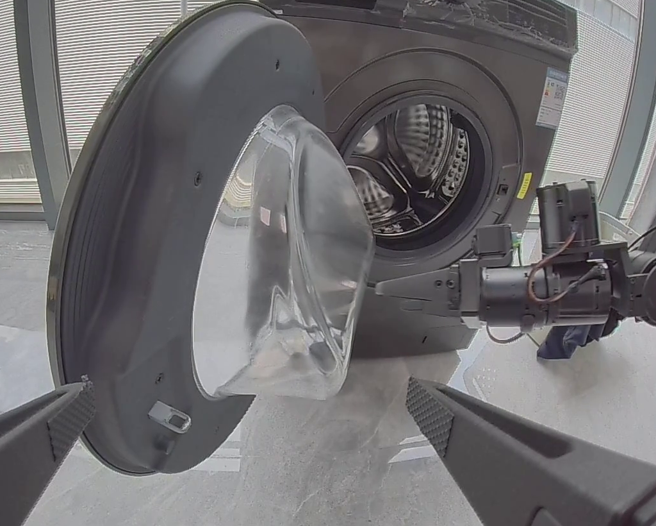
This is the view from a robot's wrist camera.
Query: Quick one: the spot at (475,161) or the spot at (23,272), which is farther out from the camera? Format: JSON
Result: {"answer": "spot at (23,272)"}
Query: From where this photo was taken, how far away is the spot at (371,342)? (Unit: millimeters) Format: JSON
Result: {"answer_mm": 802}
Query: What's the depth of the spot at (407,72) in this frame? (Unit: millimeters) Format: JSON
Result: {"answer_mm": 476}
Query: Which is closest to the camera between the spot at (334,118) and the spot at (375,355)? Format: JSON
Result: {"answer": "spot at (334,118)"}
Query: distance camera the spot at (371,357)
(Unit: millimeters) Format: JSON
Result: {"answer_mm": 839}
